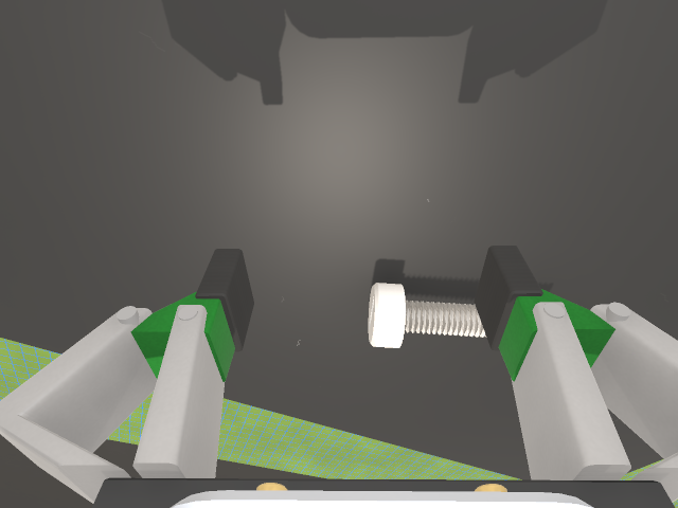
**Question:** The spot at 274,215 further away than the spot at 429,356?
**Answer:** nope

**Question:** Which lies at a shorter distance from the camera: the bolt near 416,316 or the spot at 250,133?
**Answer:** spot at 250,133

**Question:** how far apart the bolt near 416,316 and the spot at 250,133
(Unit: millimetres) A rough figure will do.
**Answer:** 135

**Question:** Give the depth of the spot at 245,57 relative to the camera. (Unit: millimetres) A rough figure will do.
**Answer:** 161

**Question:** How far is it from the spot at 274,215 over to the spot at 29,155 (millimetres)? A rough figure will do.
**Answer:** 124

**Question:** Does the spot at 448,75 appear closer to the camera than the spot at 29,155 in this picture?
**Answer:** yep

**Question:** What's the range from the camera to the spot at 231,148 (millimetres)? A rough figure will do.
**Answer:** 187

